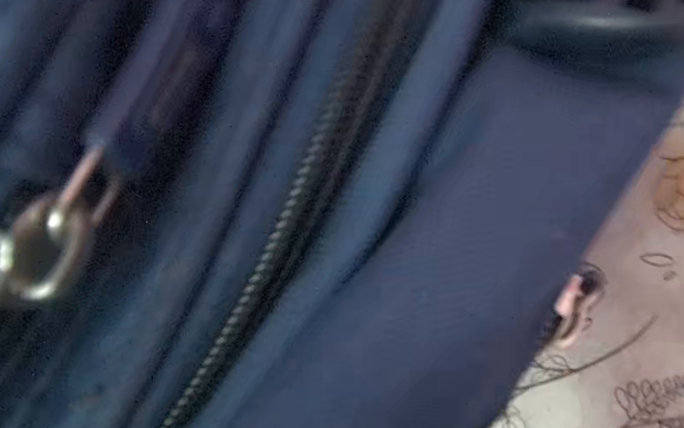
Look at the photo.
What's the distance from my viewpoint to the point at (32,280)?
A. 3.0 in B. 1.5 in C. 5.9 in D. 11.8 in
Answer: A
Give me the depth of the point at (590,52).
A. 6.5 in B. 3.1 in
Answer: B
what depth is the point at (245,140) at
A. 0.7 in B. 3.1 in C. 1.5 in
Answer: B
